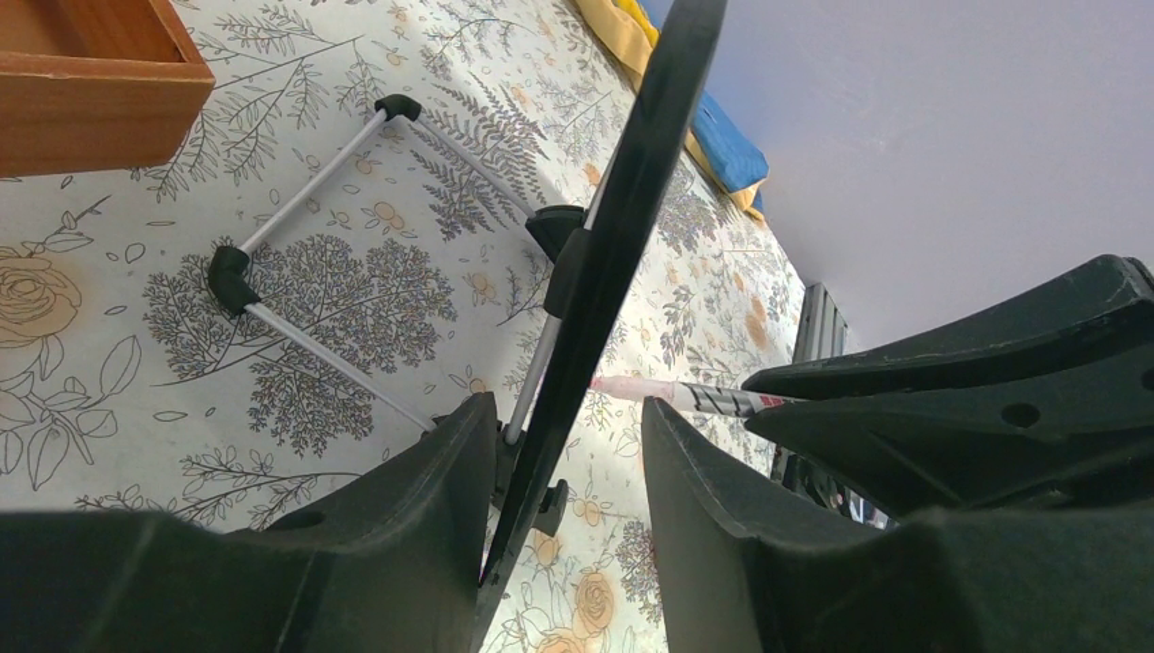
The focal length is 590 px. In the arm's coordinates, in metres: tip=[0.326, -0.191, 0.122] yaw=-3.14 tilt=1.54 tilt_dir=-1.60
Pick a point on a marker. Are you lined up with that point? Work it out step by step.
Marker: pixel (711, 400)
Where the gripper would land if it went straight down: (354, 517)
Error right in the image ≈ 0.066 m
Error up in the image ≈ 0.030 m
Image right, in the arm's axes = (cos(yaw), sin(yaw)) = (cos(-3.14), sin(-3.14)) = (-1.000, -0.002)
Image up, in the arm's axes = (-sin(yaw), cos(yaw)) = (0.002, -1.000)
Move = error right × image right + error up × image up = 0.066 × (-1.000, -0.002) + 0.030 × (0.002, -1.000) = (-0.066, -0.030) m
New position = tip + move = (0.326, -0.191) + (-0.066, -0.030) = (0.260, -0.221) m
Length of the move = √((-0.066)² + (-0.030)²) = 0.072 m
Lined up (within 0.02 m)? 0.072 ≥ 0.02, so no
